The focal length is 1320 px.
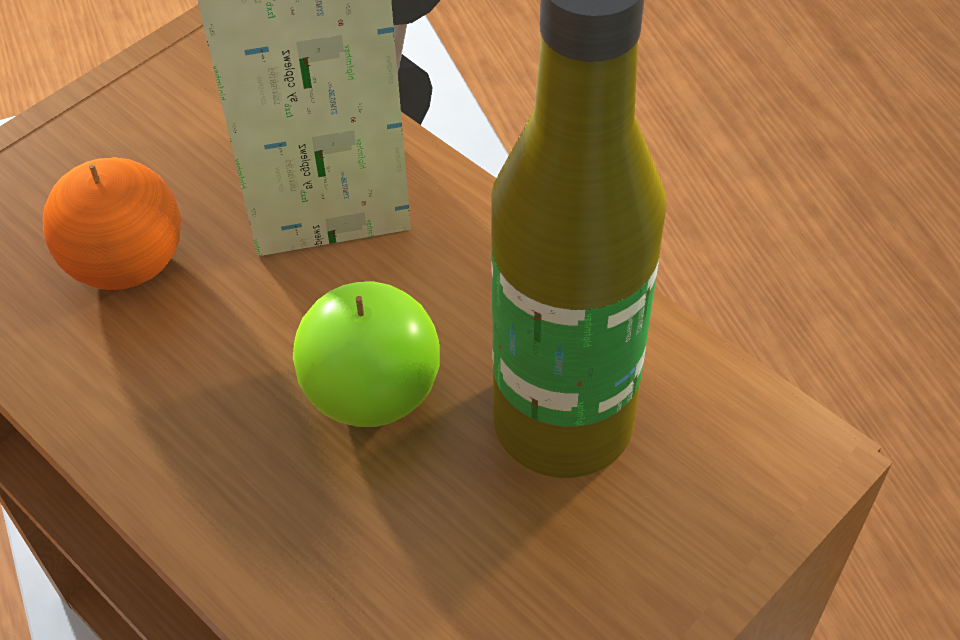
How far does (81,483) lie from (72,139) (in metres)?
0.203

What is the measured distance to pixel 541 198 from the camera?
1.391ft

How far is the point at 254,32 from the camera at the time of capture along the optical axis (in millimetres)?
513

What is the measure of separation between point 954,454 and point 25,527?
1.398 m

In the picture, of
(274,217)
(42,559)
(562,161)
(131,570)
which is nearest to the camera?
(562,161)

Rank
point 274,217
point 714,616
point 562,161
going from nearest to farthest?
point 562,161, point 714,616, point 274,217

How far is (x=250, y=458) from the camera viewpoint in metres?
0.552

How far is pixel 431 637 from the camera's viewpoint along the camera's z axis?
1.650 ft

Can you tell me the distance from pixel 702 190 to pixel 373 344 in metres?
1.714

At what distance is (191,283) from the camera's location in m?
0.608

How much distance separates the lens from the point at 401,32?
1006 millimetres

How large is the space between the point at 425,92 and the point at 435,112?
17.5 cm

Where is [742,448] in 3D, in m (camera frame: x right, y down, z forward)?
(0.110, 0.054, 0.551)

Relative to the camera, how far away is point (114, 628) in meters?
0.925

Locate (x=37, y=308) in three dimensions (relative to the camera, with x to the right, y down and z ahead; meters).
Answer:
(-0.202, -0.005, 0.601)

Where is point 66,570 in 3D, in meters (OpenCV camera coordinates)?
(-0.288, 0.174, 0.916)

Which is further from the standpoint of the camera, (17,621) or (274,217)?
(17,621)

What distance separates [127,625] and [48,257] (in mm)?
395

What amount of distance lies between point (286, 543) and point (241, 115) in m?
0.176

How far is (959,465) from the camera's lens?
1.852 metres

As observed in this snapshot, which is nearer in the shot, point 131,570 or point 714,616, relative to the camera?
point 714,616

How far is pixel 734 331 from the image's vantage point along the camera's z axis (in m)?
1.997
